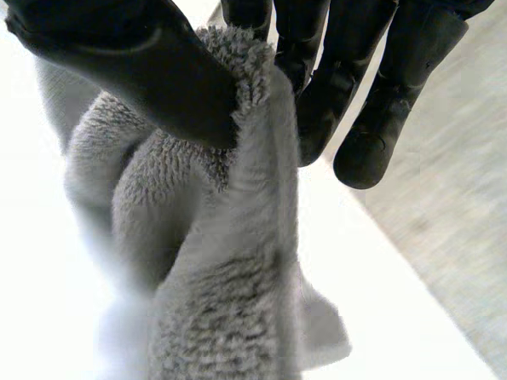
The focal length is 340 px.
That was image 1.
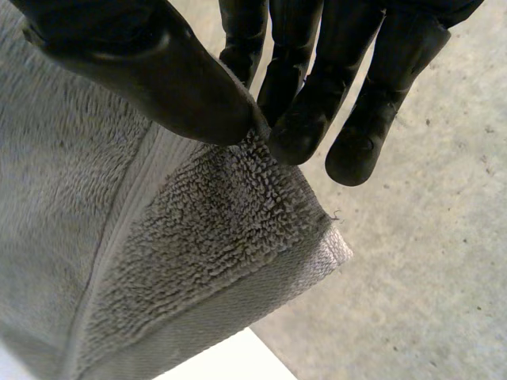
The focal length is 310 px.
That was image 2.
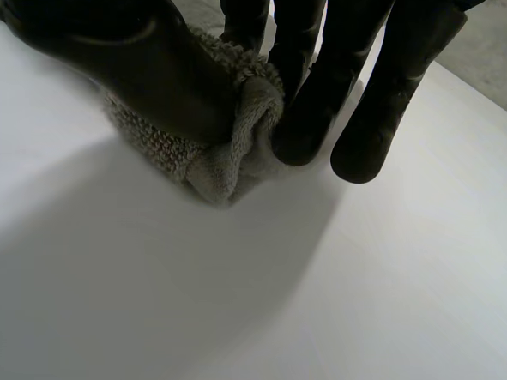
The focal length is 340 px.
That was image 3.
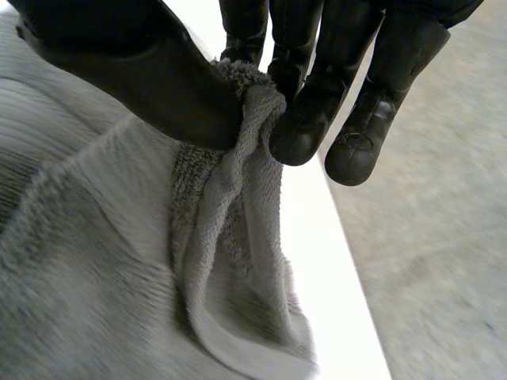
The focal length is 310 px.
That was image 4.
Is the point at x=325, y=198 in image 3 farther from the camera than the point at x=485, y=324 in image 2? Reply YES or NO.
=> NO.
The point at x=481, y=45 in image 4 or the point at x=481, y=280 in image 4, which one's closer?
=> The point at x=481, y=280 in image 4.
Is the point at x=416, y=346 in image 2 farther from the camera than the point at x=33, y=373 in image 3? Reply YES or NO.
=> YES.
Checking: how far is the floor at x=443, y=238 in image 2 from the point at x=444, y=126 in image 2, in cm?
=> 22 centimetres.
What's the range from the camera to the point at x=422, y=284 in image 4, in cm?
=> 53 centimetres.
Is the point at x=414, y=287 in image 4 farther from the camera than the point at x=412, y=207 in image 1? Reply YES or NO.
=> NO.
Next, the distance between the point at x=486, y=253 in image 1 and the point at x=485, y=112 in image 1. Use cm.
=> 23 centimetres.
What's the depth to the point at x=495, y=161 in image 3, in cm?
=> 43 centimetres.
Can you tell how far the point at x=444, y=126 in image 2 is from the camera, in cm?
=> 59 centimetres.
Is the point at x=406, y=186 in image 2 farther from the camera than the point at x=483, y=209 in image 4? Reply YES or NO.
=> YES.
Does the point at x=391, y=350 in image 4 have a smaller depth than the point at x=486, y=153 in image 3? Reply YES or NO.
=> NO.
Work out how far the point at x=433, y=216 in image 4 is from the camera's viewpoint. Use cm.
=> 55 centimetres.
